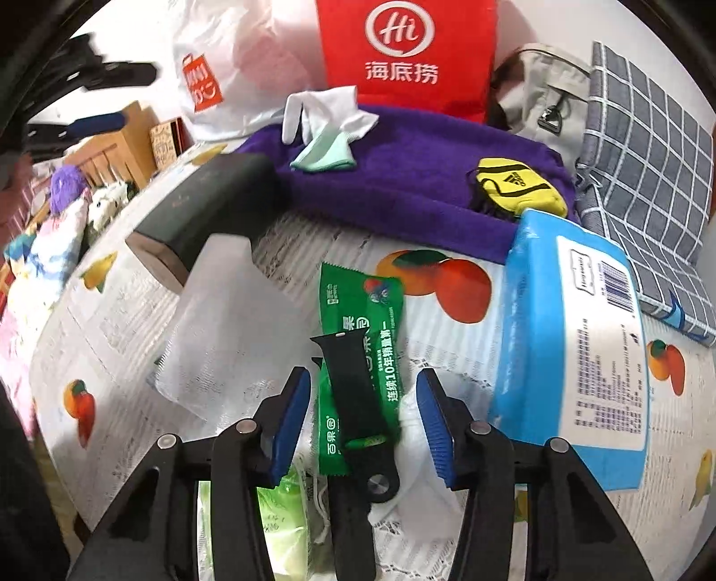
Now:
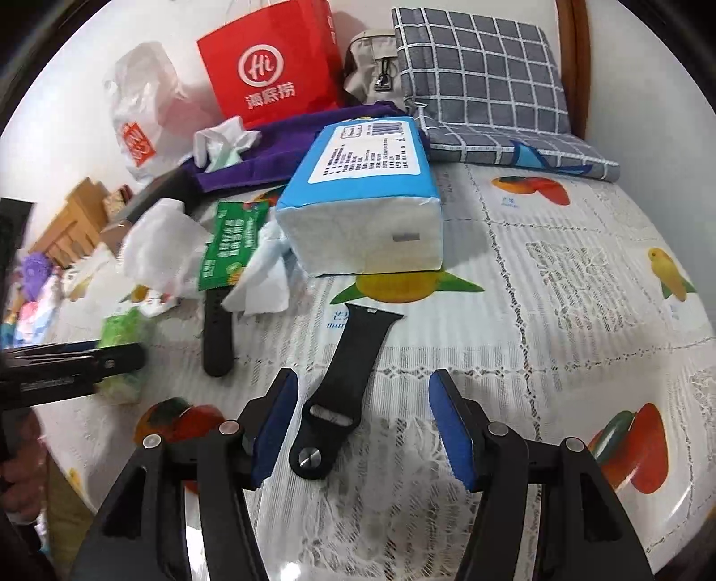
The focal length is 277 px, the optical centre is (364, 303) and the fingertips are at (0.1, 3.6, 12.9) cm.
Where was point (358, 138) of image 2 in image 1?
[595, 302]
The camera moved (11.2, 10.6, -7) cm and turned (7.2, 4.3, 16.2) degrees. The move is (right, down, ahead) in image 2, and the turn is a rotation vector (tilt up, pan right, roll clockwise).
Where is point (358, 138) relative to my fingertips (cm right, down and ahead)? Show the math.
Match in image 1: (595, 302)
Lens distortion: too large to triangulate
Estimated depth ≈ 18.2 cm
Right of the camera ≈ -0.4 cm
Down from the camera ≈ -12.5 cm
From the fingertips = (right, down, depth) - fingertips = (-0.4, -12.5, 18.2) - (0.1, 3.6, 12.9) = (-0.5, -16.1, 5.3) cm
Between the fingers? no
